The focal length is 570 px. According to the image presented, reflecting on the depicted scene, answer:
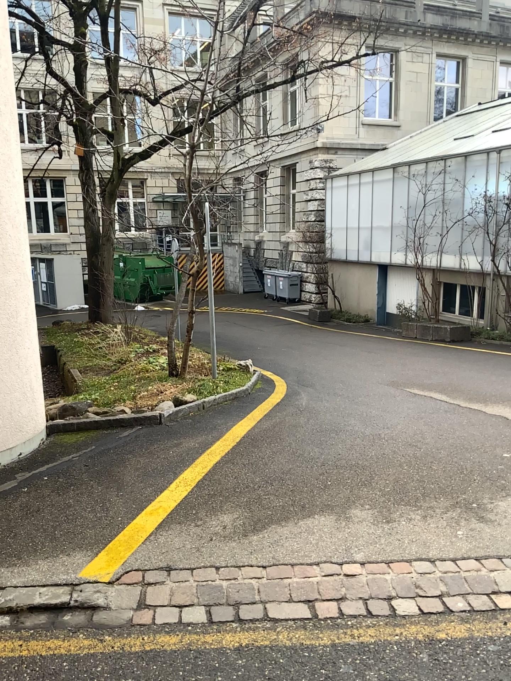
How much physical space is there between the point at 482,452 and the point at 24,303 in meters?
3.64

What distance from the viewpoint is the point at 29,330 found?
14.0ft

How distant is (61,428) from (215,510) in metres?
2.11

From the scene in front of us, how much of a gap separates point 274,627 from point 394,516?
3.79 ft

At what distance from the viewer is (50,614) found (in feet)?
7.84

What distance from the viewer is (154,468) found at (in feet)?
12.8

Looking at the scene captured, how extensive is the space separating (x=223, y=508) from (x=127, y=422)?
76.6 inches

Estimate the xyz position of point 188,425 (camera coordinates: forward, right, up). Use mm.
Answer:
(4953, -573, -811)

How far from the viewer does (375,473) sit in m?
3.87

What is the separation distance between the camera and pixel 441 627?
7.67 feet

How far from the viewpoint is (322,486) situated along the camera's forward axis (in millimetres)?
3643

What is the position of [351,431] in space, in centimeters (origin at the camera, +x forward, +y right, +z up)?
(490, 84, -85)

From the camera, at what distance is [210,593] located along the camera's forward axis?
99.1 inches

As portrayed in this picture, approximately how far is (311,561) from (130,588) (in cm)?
86

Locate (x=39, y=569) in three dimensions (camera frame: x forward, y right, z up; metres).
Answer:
(2.66, -1.01, -1.11)

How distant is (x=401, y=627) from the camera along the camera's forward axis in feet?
7.66

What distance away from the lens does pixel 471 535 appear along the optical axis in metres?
3.00

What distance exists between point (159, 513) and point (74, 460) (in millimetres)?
1129
